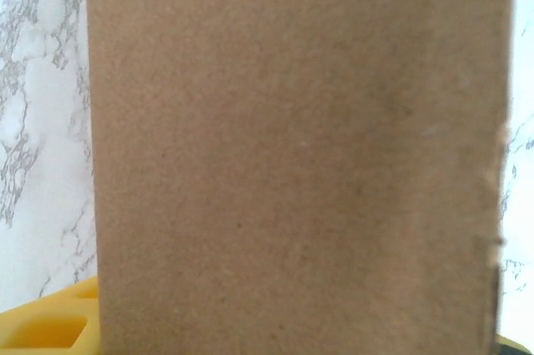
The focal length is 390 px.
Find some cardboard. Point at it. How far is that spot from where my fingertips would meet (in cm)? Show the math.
Where the fingertips would meet: pixel (235, 300), depth ≈ 9.5 cm
Cardboard: pixel (299, 98), depth ≈ 5.0 cm
Forward = object depth − fingertip depth = 5.0 − 9.5 = -4.5 cm
Right of the fingertips ≈ 0.8 cm
Down from the fingertips ≈ -4.0 cm
Total distance = √(forward² + right² + down²) = √((-4.5)² + 0.8² + (-4.0)²) = 6.1 cm
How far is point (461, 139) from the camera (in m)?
0.045
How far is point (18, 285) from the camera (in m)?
0.275
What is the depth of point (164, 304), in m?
0.057
